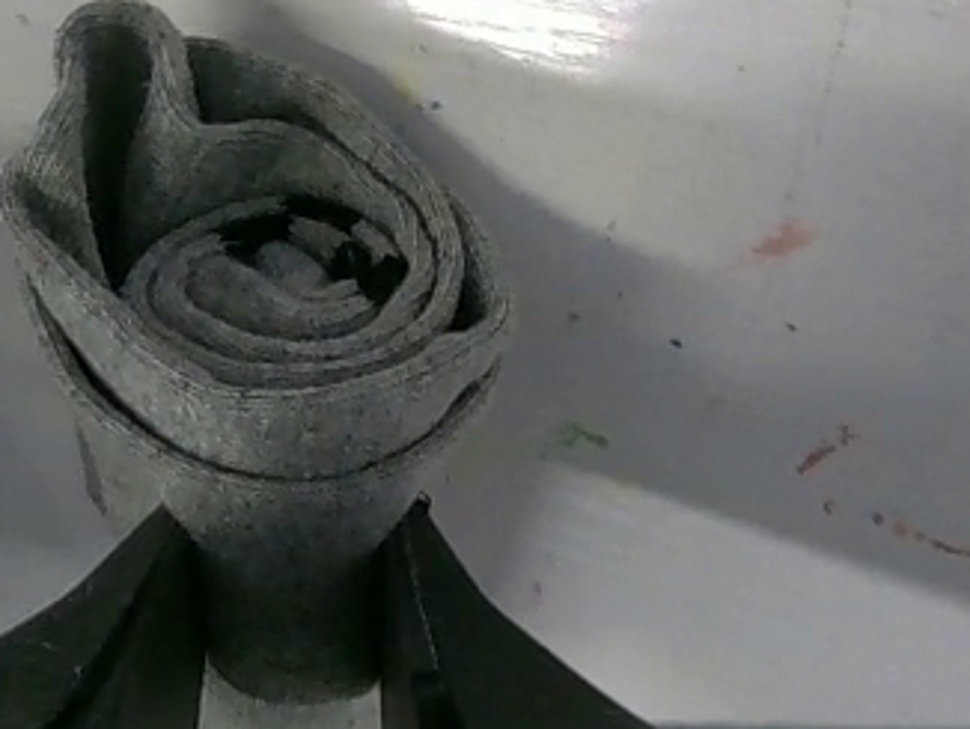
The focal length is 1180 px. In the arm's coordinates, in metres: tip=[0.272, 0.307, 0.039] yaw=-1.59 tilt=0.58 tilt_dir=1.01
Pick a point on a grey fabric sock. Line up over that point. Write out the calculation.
Grey fabric sock: at (269, 310)
Spot straight below the gripper: (294, 525)
Error right in the image ≈ -0.003 m
Error up in the image ≈ 0.031 m
Image right, in the arm's axes = (cos(yaw), sin(yaw)) = (cos(-1.59), sin(-1.59)) = (-0.019, -1.000)
Image up, in the arm's axes = (-sin(yaw), cos(yaw)) = (1.000, -0.019)
Move = error right × image right + error up × image up = -0.003 × (-0.019, -1.000) + 0.031 × (1.000, -0.019) = (0.031, 0.002) m
New position = tip + move = (0.272, 0.307) + (0.031, 0.002) = (0.303, 0.309) m
Length of the move = √(0.031² + 0.002²) = 0.031 m
Lined up already (within 0.02 m)? 0.031 ≥ 0.02, so no
